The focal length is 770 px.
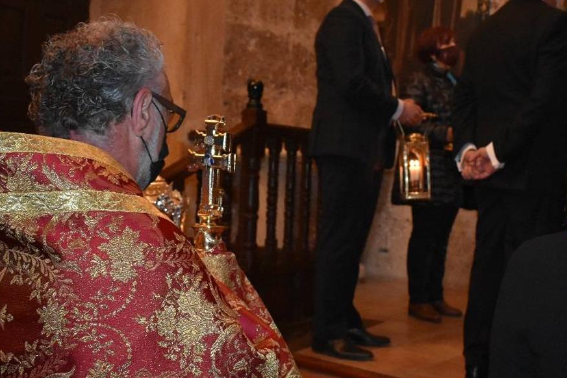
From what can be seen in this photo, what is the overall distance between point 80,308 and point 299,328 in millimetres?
3252

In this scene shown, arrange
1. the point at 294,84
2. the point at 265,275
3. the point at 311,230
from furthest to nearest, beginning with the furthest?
the point at 294,84 → the point at 311,230 → the point at 265,275

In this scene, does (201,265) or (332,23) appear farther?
(332,23)

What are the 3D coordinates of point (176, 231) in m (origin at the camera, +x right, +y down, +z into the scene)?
(-0.20, 0.08, 1.43)

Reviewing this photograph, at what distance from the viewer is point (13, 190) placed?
1.39 m

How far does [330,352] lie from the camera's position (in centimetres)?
369

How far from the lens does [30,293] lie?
1.36m

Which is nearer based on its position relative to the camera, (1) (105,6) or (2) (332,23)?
(2) (332,23)

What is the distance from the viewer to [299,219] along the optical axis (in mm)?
4717

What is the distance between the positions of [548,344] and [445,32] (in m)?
3.34

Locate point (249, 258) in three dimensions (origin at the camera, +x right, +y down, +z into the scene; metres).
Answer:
(-0.19, 0.39, 4.31)

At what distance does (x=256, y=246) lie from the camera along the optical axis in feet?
14.8

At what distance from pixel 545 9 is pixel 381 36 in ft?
11.3

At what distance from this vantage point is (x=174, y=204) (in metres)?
3.35

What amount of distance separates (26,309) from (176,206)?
201cm

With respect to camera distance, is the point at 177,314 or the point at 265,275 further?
the point at 265,275

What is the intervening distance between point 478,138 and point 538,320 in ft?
6.37

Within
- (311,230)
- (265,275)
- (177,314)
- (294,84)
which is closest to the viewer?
(177,314)

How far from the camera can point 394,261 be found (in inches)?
254

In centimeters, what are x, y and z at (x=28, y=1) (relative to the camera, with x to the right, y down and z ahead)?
(-172, -126, 525)

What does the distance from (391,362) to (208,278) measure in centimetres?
236

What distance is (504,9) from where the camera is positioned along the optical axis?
317 centimetres

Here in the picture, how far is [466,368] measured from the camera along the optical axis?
10.7ft
